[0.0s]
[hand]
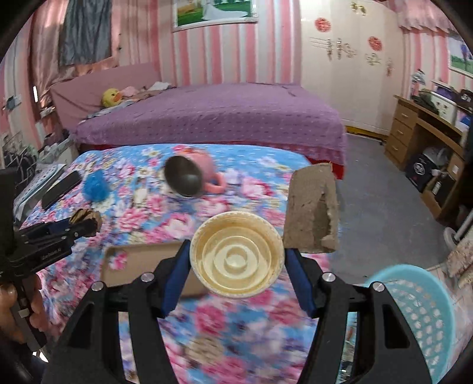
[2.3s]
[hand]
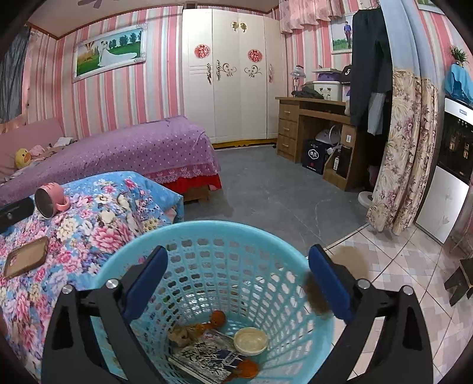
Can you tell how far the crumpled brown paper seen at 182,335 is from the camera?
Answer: 0.24 m
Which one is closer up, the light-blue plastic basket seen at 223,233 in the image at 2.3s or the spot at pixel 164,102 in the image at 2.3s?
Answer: The light-blue plastic basket seen at 223,233 in the image at 2.3s
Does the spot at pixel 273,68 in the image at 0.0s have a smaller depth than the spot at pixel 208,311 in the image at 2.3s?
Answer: No
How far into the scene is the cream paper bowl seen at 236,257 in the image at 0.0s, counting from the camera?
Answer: 0.11 m
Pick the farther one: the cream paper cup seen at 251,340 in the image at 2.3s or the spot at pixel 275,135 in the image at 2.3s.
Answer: The spot at pixel 275,135 in the image at 2.3s
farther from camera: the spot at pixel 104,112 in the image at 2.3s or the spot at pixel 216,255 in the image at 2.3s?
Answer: The spot at pixel 104,112 in the image at 2.3s
